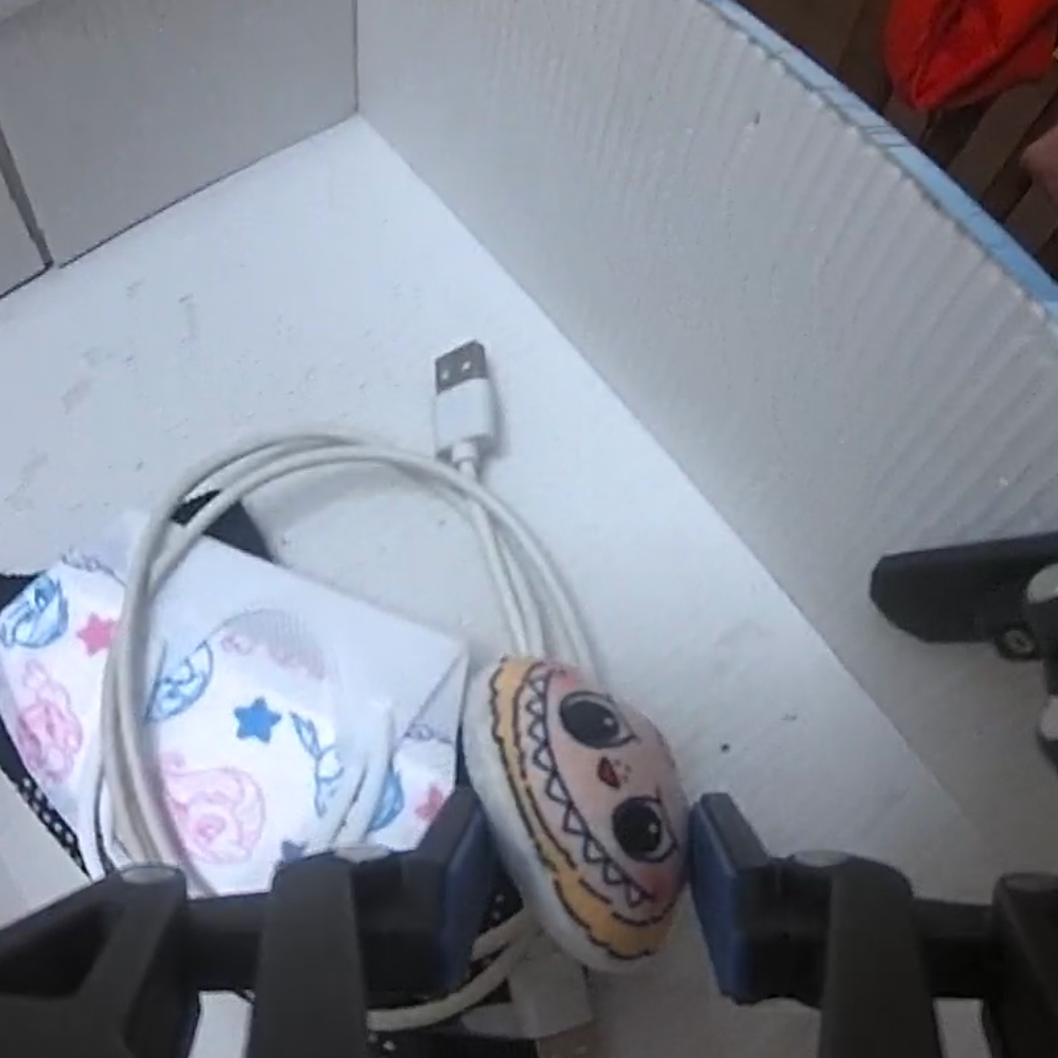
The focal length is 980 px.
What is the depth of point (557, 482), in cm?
22.4
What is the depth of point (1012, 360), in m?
0.133
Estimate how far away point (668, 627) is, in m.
0.214
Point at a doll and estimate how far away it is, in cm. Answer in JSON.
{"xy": [590, 807], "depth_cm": 14.0}
